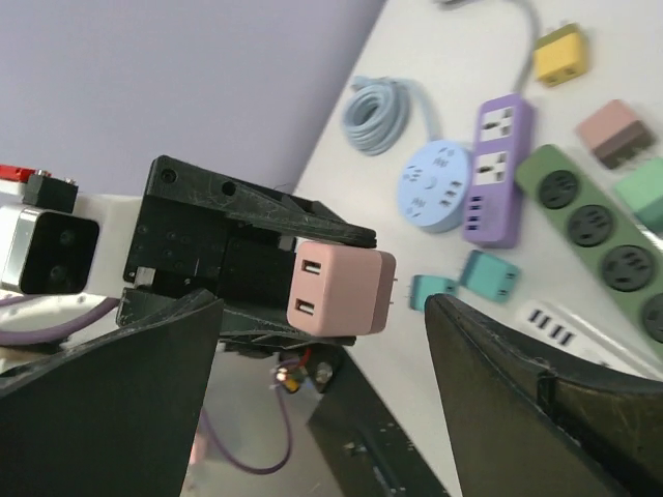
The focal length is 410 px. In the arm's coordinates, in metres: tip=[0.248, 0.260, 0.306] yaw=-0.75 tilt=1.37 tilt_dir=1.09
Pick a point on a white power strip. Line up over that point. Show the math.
White power strip: pixel (544, 321)
Spot straight below the gripper: (612, 351)
Gap right in the picture ≈ -0.044 m
Gap up in the picture ≈ 0.029 m
Picture right, in the arm's axes = (cos(yaw), sin(yaw)) = (cos(-0.75), sin(-0.75)) = (0.732, -0.682)
Picture up, in the arm's axes = (-sin(yaw), cos(yaw)) = (0.682, 0.732)
Move = gap right × picture right + gap up × picture up = -0.044 × (0.732, -0.682) + 0.029 × (0.682, 0.732) = (-0.012, 0.051) m
Target = tip + move = (0.248, 0.260) + (-0.012, 0.051) = (0.236, 0.311) m
Distance to move = √((-0.012)² + 0.051²) = 0.052 m
Lined up before the move (within 0.02 m)? 0.052 ≥ 0.02, so no
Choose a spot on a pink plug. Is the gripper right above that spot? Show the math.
Pink plug: pixel (342, 284)
Spot straight below the gripper: (612, 351)
Gap right in the picture ≈ -0.016 m
Gap up in the picture ≈ 0.013 m
Picture right, in the arm's axes = (cos(yaw), sin(yaw)) = (cos(-0.75), sin(-0.75)) = (0.732, -0.682)
Picture up, in the arm's axes = (-sin(yaw), cos(yaw)) = (0.682, 0.732)
Move = gap right × picture right + gap up × picture up = -0.016 × (0.732, -0.682) + 0.013 × (0.682, 0.732) = (-0.003, 0.020) m
Target = tip + move = (0.248, 0.260) + (-0.003, 0.020) = (0.245, 0.280) m
Distance to move = √((-0.003)² + 0.020²) = 0.02022 m
Lined up (within 0.02 m)? 0.02022 ≥ 0.02, so no
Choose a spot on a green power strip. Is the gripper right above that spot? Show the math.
Green power strip: pixel (620, 256)
Spot straight below the gripper: (612, 351)
Gap right in the picture ≈ 0.023 m
Gap up in the picture ≈ 0.071 m
Picture right, in the arm's axes = (cos(yaw), sin(yaw)) = (cos(-0.75), sin(-0.75)) = (0.732, -0.682)
Picture up, in the arm's axes = (-sin(yaw), cos(yaw)) = (0.682, 0.732)
Move = gap right × picture right + gap up × picture up = 0.023 × (0.732, -0.682) + 0.071 × (0.682, 0.732) = (0.065, 0.036) m
Target = tip + move = (0.248, 0.260) + (0.065, 0.036) = (0.313, 0.296) m
Distance to move = √(0.065² + 0.036²) = 0.074 m
Lined up (within 0.02 m)? 0.074 ≥ 0.02, so no
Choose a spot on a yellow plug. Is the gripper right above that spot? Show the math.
Yellow plug: pixel (560, 52)
Spot straight below the gripper: (612, 351)
Gap right in the picture ≈ 0.019 m (measured in the arm's xy plane; from this camera angle, the point appears left of the landing spot)
Gap up in the picture ≈ 0.283 m
Picture right, in the arm's axes = (cos(yaw), sin(yaw)) = (cos(-0.75), sin(-0.75)) = (0.732, -0.682)
Picture up, in the arm's axes = (-sin(yaw), cos(yaw)) = (0.682, 0.732)
Move = gap right × picture right + gap up × picture up = 0.019 × (0.732, -0.682) + 0.283 × (0.682, 0.732) = (0.207, 0.194) m
Target = tip + move = (0.248, 0.260) + (0.207, 0.194) = (0.455, 0.454) m
Distance to move = √(0.207² + 0.194²) = 0.284 m
Lined up (within 0.02 m)? 0.284 ≥ 0.02, so no
